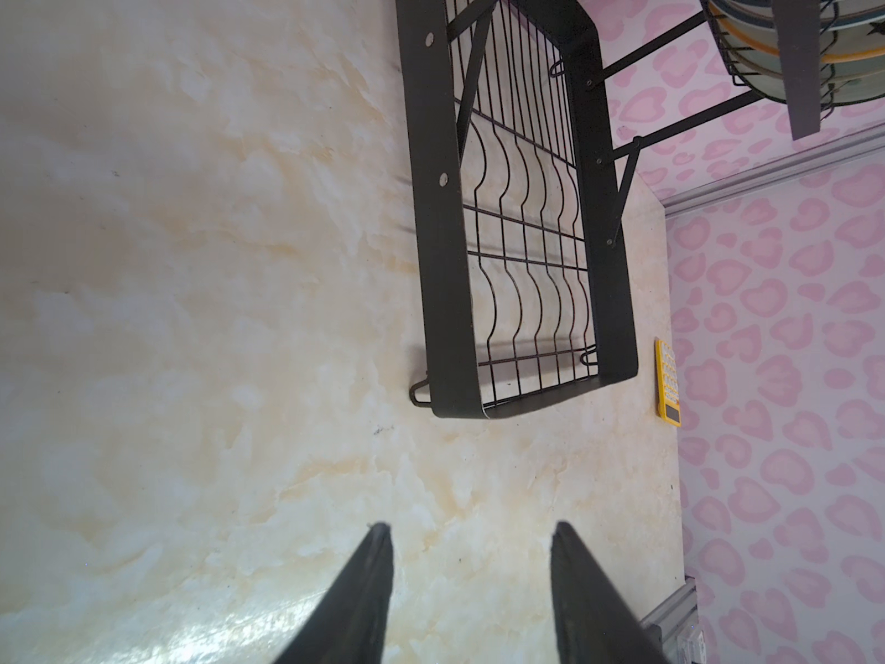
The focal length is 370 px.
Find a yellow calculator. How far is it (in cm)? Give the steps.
Position in the image: (666, 358)
Endpoints: (663, 341), (669, 422)
Size in the image = sqrt((669 - 663)^2 + (422 - 341)^2) = 81 px
True size: about 14.0 cm
Distance = focal length * true size / size in the image = 370 * 14.0 / 81 = 64.0 cm
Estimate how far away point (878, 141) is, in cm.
62.6
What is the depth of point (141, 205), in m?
0.185
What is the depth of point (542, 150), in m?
0.430
